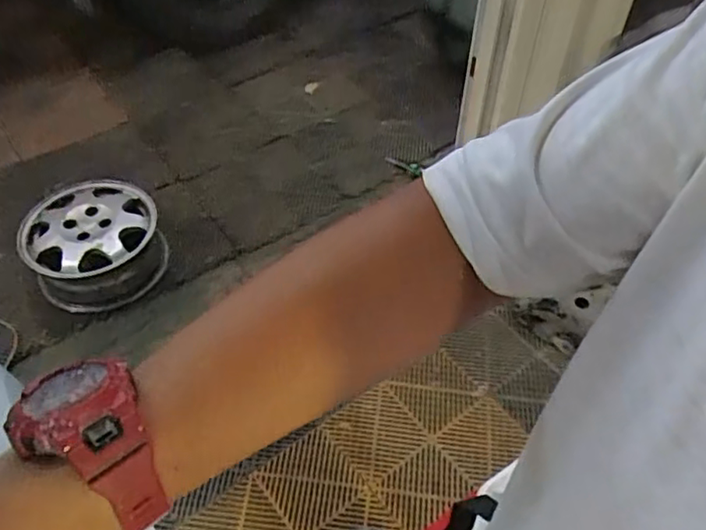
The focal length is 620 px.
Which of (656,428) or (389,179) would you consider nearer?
(656,428)

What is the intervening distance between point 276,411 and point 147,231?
5.263 feet

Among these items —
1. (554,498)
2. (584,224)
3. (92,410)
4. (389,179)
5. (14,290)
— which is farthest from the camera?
(389,179)

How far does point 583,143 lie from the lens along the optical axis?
0.920 ft

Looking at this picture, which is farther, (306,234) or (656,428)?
(306,234)

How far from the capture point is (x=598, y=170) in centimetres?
27.5

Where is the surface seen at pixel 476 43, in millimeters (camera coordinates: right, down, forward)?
(346, -622, 1750)

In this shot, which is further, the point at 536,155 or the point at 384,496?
the point at 384,496

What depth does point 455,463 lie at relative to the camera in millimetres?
1543

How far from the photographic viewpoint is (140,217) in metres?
1.80

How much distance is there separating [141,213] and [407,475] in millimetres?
1038

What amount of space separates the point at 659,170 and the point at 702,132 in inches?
0.84

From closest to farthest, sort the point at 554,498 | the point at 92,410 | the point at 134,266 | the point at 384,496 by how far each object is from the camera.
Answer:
the point at 92,410 < the point at 554,498 < the point at 384,496 < the point at 134,266

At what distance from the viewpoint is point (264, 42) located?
100.18 inches

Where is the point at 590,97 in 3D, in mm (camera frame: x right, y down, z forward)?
(111, -78, 292)

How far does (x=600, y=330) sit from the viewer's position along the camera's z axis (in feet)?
1.06

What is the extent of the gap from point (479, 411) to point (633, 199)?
4.570 ft

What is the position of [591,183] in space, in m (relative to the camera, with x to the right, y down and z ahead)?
(0.105, -0.036, 0.277)

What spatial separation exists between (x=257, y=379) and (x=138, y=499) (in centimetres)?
7.2

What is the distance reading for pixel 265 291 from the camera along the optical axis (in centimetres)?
31.3

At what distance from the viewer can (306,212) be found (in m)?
2.01

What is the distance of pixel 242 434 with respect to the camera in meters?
0.29

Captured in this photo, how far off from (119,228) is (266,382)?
1602mm
